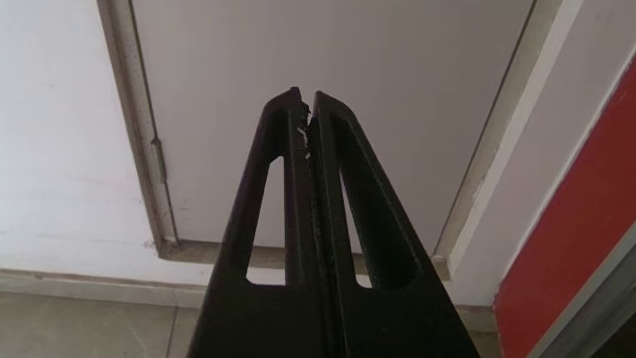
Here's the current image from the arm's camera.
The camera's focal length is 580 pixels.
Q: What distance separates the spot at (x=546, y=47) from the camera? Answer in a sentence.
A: The spot at (x=546, y=47) has a depth from the camera of 0.75 m.
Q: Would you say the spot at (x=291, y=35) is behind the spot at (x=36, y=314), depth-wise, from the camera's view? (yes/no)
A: No
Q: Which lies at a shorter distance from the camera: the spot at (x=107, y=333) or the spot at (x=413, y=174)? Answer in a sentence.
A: Comparing the spot at (x=107, y=333) with the spot at (x=413, y=174), the nearer to the camera is the spot at (x=413, y=174).
